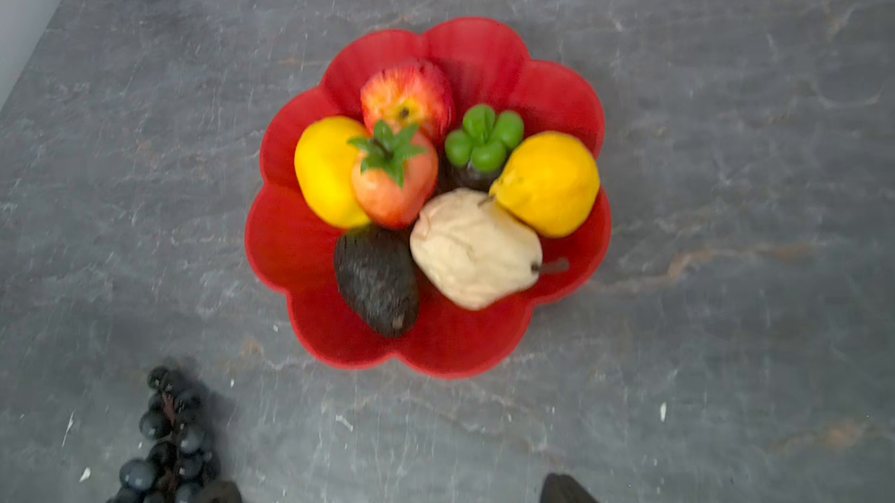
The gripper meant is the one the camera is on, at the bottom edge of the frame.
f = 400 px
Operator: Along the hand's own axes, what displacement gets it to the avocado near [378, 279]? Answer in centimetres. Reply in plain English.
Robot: Measured from the fingertips in the gripper's frame, the avocado near [378, 279] lies 0.4 centimetres left, 3.3 centimetres down and 16.0 centimetres forward.
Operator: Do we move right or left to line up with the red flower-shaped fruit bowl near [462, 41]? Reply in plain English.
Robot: To bring the tool in line with the red flower-shaped fruit bowl near [462, 41], nudge it right.
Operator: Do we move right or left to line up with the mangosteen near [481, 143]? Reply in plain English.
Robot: To bring the tool in line with the mangosteen near [481, 143], nudge it right.
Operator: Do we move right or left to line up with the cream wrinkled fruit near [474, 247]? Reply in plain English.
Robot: To bring the tool in line with the cream wrinkled fruit near [474, 247], nudge it right.
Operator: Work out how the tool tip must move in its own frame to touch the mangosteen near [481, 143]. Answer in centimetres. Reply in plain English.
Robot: Using the gripper's own axes, the move from the fingertips to the mangosteen near [481, 143] is 6.3 centimetres right, 3.6 centimetres up and 20.4 centimetres forward.
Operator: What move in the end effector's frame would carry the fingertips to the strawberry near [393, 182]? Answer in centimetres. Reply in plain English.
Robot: In the tool frame, the offset from the fingertips to the strawberry near [393, 182] is 0.5 centimetres right, 2.1 centimetres up and 17.3 centimetres forward.
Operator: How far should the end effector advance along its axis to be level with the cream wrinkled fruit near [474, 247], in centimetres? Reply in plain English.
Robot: To be level with the cream wrinkled fruit near [474, 247], the gripper must still advance 15.0 centimetres.
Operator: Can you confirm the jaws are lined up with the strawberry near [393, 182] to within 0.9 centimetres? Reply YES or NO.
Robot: NO
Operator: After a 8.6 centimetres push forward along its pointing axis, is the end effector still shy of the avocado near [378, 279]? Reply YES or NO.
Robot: YES
